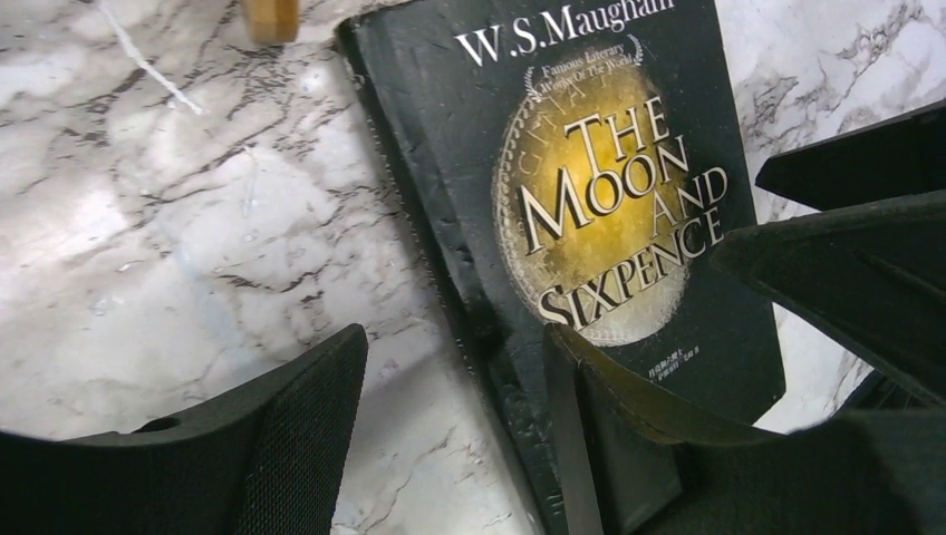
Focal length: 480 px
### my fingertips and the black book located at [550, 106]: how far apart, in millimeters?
around 83 millimeters

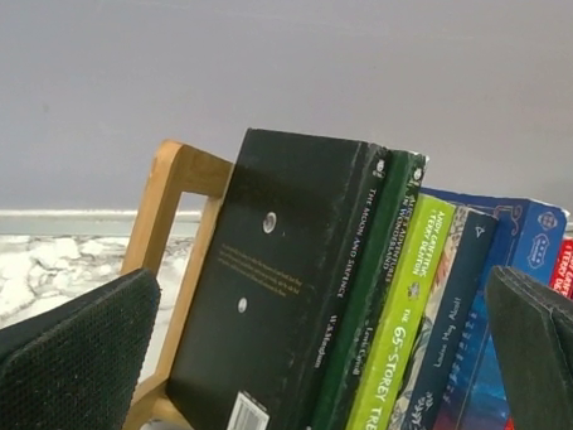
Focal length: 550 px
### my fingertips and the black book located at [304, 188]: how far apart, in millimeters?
around 204 millimeters

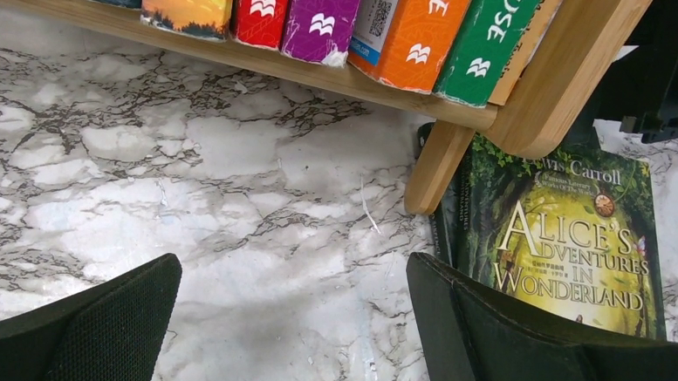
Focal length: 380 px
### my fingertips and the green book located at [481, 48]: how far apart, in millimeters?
around 105 millimeters

